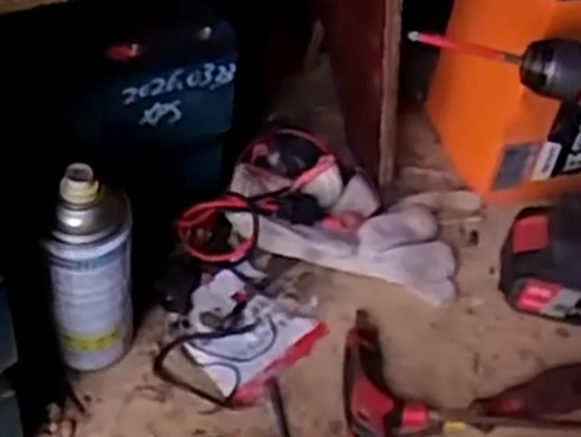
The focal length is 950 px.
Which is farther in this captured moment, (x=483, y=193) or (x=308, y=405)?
(x=483, y=193)

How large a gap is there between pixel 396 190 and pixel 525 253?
0.467ft

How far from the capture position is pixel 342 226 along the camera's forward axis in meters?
0.78

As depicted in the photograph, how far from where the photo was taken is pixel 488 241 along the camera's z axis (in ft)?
2.73

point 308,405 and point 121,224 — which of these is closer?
point 121,224

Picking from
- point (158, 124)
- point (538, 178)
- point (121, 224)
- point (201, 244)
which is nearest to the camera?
point (121, 224)

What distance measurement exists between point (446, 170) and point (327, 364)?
0.811 feet

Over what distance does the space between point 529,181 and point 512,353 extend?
0.564 ft

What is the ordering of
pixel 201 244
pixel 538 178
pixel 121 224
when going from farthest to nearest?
pixel 538 178 > pixel 201 244 > pixel 121 224

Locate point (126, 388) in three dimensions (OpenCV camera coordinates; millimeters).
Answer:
(-120, 124, 693)

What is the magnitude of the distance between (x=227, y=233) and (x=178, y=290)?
0.263 feet

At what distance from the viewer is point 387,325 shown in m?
0.76

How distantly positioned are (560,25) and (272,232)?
27.6cm

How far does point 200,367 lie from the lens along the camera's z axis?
2.308 feet

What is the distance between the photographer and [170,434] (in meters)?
0.67

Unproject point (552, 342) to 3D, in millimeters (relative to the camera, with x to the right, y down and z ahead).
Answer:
(210, 100, 774)

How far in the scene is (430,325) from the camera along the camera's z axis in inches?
30.10

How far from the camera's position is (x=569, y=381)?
71.1 centimetres

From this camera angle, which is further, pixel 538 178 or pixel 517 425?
pixel 538 178

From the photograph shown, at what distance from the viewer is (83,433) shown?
663 millimetres

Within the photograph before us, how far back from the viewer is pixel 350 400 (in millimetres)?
684

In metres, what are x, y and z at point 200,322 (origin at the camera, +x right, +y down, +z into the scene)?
(-0.069, 0.080, 0.725)

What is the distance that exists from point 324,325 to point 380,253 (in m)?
0.08
